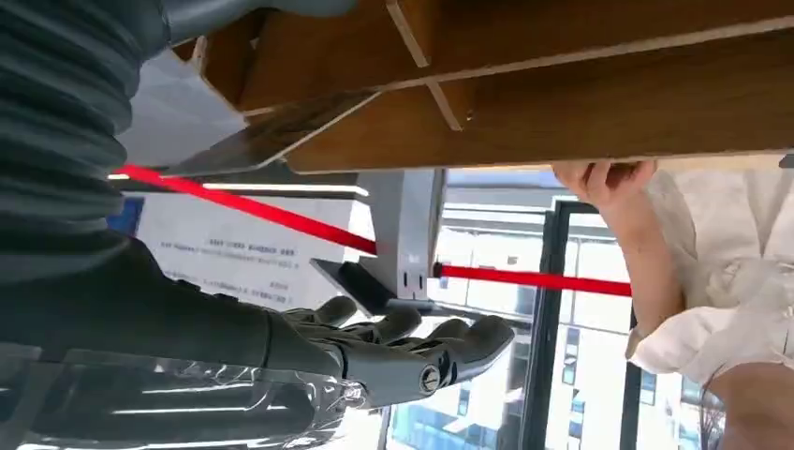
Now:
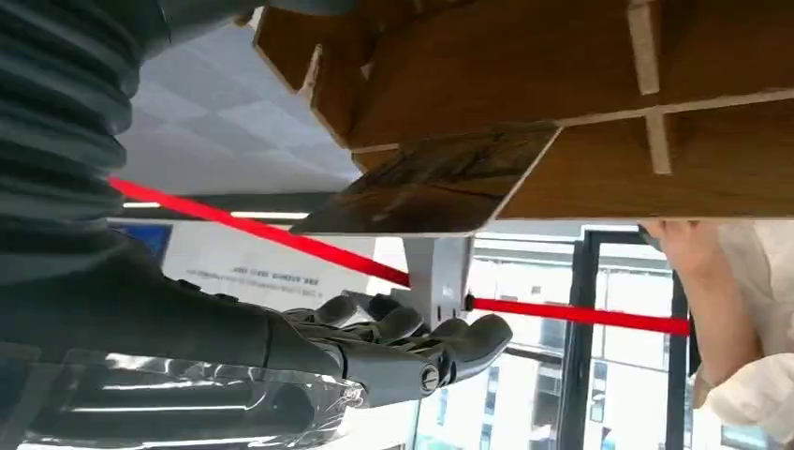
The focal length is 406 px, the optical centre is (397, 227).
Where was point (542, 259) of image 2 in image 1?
[515, 229]
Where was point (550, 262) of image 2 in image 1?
[522, 233]
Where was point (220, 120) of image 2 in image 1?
[188, 88]
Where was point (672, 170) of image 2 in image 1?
[462, 127]
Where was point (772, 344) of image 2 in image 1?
[694, 300]
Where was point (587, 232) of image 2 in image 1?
[558, 203]
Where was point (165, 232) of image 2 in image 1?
[137, 205]
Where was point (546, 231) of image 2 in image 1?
[519, 201]
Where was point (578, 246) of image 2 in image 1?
[548, 216]
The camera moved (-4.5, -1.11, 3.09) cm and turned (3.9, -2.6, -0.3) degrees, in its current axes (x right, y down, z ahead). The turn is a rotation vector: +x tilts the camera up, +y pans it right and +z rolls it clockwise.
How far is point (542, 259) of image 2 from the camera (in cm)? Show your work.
In image 1: (515, 229)
Lens distortion: small
With the camera's turn undone = (515, 229) rotated by (-3.9, 2.6, 0.3) degrees = (536, 258)
Disparity in x = 536 - 542 = -6 px, too small to triangulate
Depth by eye ≈ 377.2 cm
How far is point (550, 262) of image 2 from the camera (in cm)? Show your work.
In image 1: (522, 233)
Lens distortion: small
With the camera's turn undone = (522, 233) rotated by (-3.9, 2.6, 0.3) degrees = (543, 262)
Disparity in x = 543 - 550 = -7 px, too small to triangulate
Depth by eye ≈ 372.3 cm
